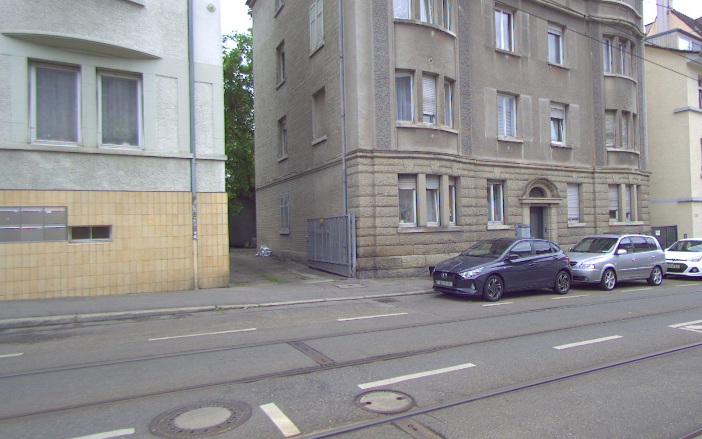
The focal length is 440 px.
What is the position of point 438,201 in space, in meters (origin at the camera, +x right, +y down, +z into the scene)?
(2.91, -0.56, 14.25)

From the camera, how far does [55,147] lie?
959cm

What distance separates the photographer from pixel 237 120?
33.0 m

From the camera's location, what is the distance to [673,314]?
7.88 metres

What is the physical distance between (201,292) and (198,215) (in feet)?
5.86

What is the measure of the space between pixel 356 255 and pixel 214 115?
5502mm

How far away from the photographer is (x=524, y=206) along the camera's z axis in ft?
54.3

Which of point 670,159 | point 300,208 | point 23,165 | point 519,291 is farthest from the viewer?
point 670,159

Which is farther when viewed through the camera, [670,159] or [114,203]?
[670,159]

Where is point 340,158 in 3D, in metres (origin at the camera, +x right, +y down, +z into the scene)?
(-0.31, -1.90, 14.12)

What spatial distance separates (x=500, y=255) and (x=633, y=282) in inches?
231

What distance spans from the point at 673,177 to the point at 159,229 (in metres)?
24.6

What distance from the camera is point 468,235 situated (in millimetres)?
15129

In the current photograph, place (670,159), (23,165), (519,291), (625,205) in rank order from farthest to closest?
(670,159), (625,205), (519,291), (23,165)

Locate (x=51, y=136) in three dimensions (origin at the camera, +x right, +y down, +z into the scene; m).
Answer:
(-6.42, -1.73, 9.96)

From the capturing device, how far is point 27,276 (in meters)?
9.36

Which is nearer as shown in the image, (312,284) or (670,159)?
(312,284)

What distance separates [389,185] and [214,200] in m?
5.22

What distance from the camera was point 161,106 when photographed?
1052cm

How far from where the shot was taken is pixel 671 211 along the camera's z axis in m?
22.2

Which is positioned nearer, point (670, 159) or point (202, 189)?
point (202, 189)

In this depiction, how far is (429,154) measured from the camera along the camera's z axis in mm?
13907

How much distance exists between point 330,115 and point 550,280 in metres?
8.57
